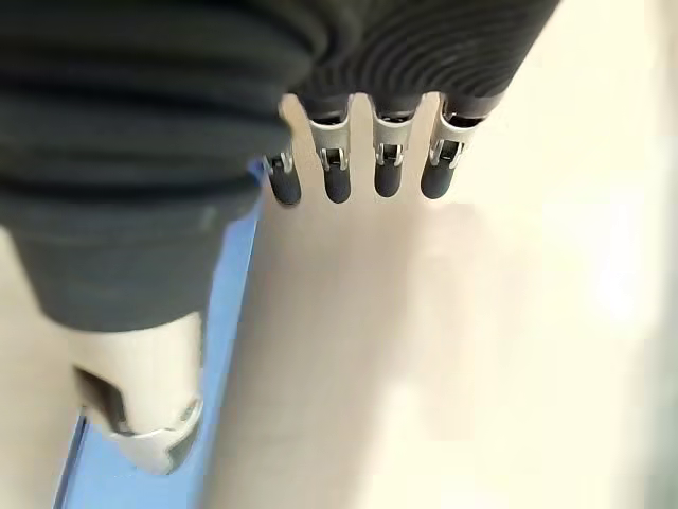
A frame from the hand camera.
**Question:** Looking at this photo, is point (149, 311) farther from the camera than point (346, 471)? Return a boolean.
**Answer:** false

**Question:** What is the Euclidean distance between point (149, 311) and point (413, 41)?
**Answer:** 0.073 m

**Question:** checking depth order, point (164, 327) or point (43, 187) nearer the camera?
**Answer:** point (43, 187)

**Question:** Distance of point (631, 470) from the lens?
**Answer:** 0.140 m

**Question:** In this image, is point (413, 41) over 0.09 m away from the camera? Return a boolean.
**Answer:** false

**Question:** Any idea how far point (43, 187) is from point (164, 327)?
**Answer:** 0.034 m

